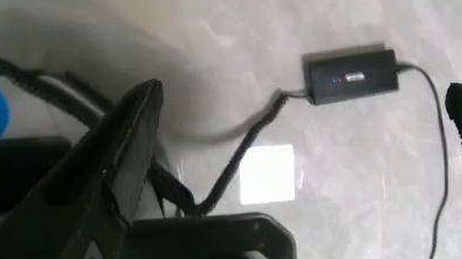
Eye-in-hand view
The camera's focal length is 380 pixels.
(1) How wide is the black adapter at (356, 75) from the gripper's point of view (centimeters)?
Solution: ~9.6 cm
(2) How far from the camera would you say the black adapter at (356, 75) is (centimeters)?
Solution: ~82.0 cm
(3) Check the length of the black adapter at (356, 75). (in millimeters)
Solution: ~206 mm
